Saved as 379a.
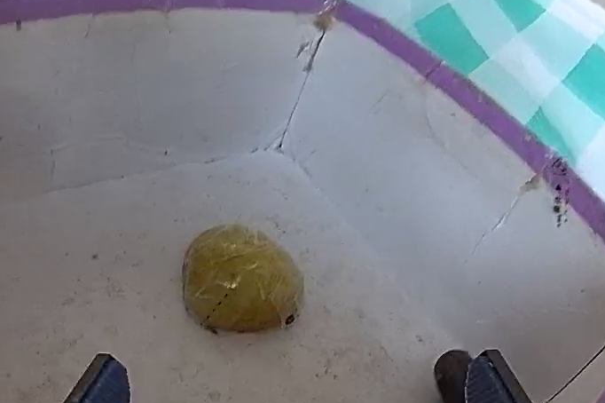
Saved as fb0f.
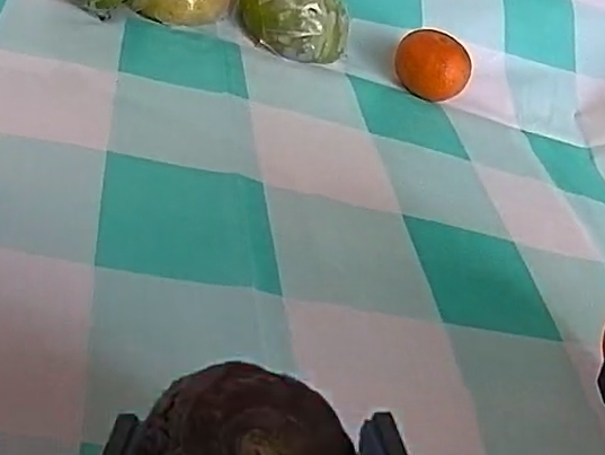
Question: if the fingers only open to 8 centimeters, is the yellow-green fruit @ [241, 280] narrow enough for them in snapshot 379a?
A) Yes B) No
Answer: A

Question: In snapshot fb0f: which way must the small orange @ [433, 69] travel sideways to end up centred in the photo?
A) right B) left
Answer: B

